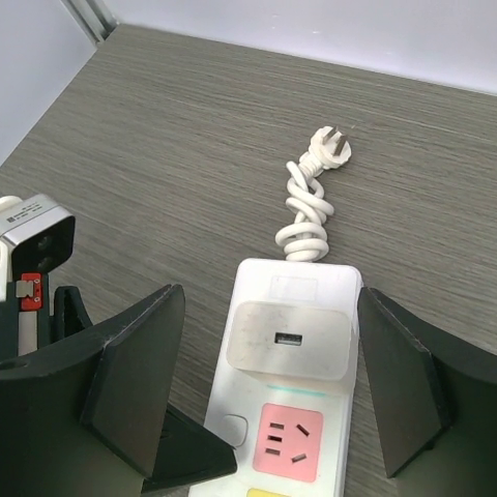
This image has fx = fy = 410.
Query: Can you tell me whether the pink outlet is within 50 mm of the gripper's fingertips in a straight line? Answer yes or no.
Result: no
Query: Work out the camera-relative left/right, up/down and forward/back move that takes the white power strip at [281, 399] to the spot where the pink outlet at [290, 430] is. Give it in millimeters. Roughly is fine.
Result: 5 mm right, then 14 mm down, then 7 mm back
